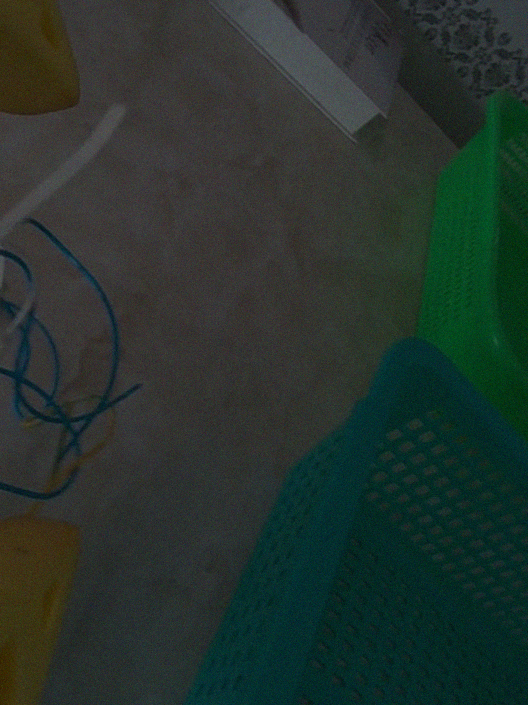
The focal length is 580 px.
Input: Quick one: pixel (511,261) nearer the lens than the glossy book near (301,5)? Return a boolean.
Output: False
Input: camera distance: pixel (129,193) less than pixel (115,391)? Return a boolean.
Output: False
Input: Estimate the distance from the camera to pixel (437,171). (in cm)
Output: 61.5 cm.
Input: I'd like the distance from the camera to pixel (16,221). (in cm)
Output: 28.8 cm.
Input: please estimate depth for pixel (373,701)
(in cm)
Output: 32.0 cm.
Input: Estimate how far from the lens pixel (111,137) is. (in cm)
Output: 34.5 cm.
